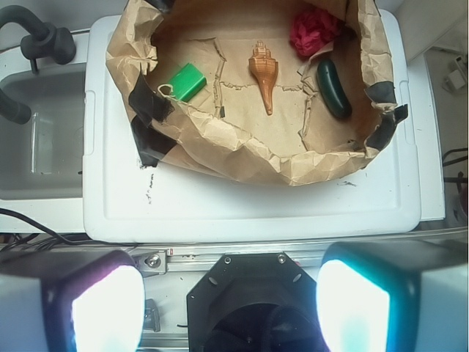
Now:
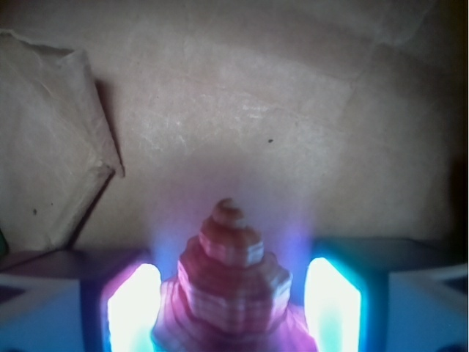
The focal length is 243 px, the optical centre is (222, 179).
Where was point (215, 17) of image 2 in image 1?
[232, 30]
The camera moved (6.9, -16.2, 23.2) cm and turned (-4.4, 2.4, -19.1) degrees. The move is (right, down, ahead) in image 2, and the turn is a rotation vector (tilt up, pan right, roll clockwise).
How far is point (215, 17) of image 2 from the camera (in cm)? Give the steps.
In image 1: (232, 30)
Lens distortion: too large to triangulate
Depth by eye ≈ 6.0 cm
